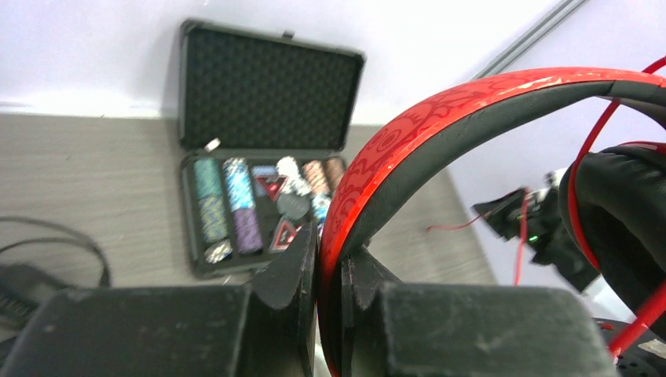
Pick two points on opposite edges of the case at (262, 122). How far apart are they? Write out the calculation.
True size ~ 39.1 cm
Edge pixels: (242, 270), (274, 36)
Size in pixels = sqrt((274 - 242)**2 + (270 - 36)**2) = 236 px
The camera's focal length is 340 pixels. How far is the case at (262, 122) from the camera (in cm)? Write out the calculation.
Distance from the camera = focal length * true size / size in pixels = 340 * 39.1 / 236 = 56.3 cm
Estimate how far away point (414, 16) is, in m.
0.646
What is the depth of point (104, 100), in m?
0.595
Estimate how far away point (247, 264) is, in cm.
54.8
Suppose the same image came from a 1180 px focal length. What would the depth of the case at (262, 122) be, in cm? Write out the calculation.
Distance from the camera = focal length * true size / size in pixels = 1180 * 39.1 / 236 = 195.5 cm
